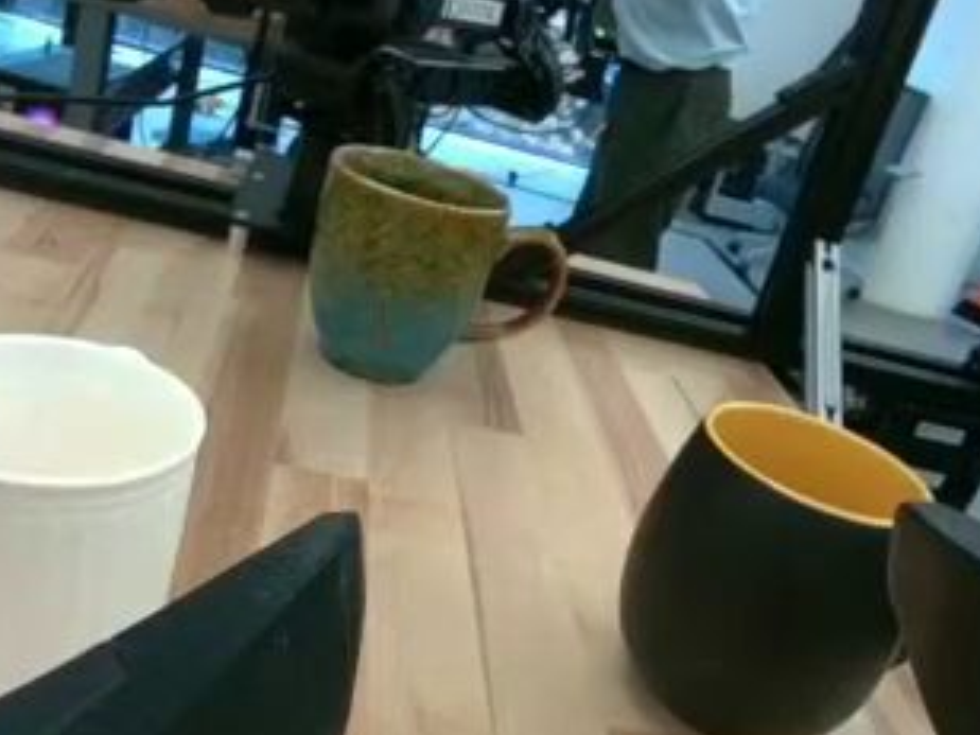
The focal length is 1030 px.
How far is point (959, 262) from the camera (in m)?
4.112
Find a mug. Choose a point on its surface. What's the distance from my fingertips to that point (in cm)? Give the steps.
Where the fingertips would meet: at (624, 554), depth: about 11.0 cm
Mug: at (415, 237), depth: about 54.7 cm
Ahead = object depth - fingertip depth = 54.7 - 11.0 = 43.7 cm
Right of the fingertips: about -7.0 cm
Down from the fingertips: about -9.2 cm
Distance = sqrt(ahead^2 + right^2 + down^2) = sqrt(43.7^2 + (-7.0)^2 + (-9.2)^2) = 45.2 cm
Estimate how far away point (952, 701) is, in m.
0.093
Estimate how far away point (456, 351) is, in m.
0.668
